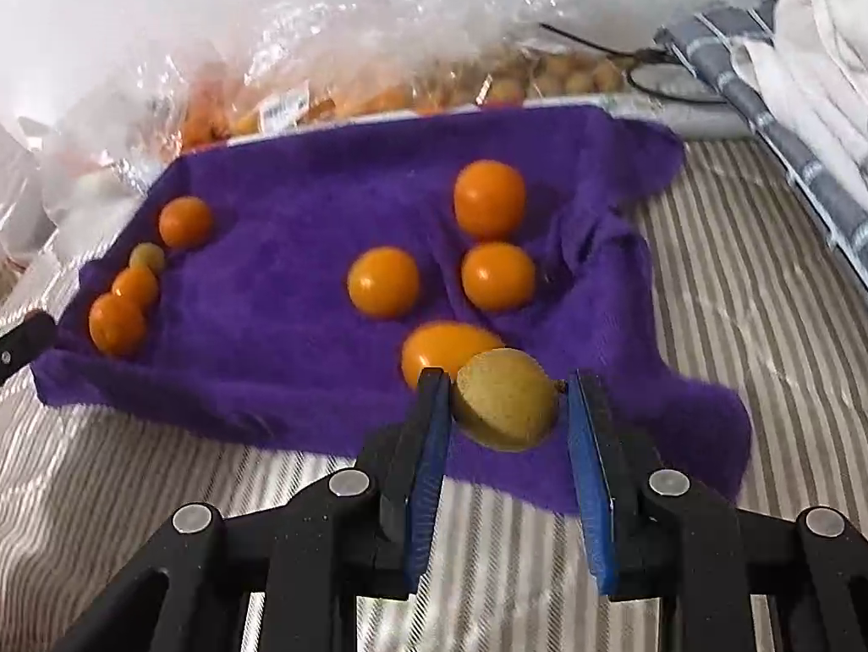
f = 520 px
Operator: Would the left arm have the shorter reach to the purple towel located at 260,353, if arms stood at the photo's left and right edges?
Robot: yes
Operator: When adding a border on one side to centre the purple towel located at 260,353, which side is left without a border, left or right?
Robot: right
